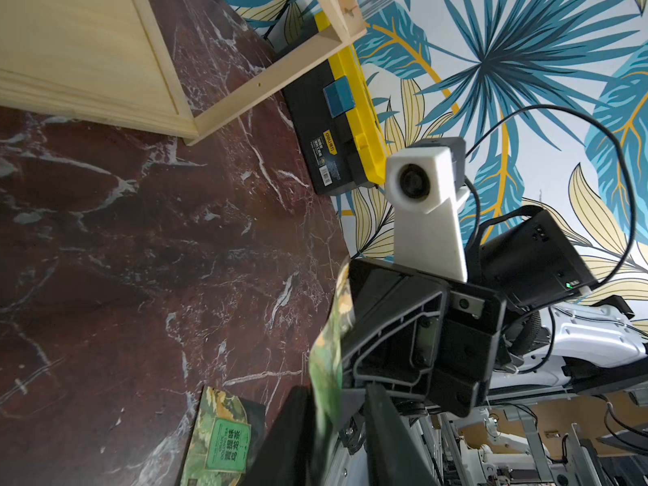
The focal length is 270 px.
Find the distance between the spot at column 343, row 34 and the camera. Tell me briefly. I'd say 23.7 centimetres.
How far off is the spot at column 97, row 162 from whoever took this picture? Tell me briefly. Its depth is about 23.6 centimetres.
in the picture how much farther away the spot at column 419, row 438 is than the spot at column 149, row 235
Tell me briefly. Depth difference is 54.0 centimetres.
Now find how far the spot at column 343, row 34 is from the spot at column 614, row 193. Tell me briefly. It's about 72.8 centimetres.
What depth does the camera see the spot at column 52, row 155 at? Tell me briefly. I'd estimate 21.0 centimetres.
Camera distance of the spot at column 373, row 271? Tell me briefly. 18.0 centimetres or so.
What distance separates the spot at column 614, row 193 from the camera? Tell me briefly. Roughly 58.0 centimetres from the viewpoint.
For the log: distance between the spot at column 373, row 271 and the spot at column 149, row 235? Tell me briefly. I'd say 20.9 centimetres.
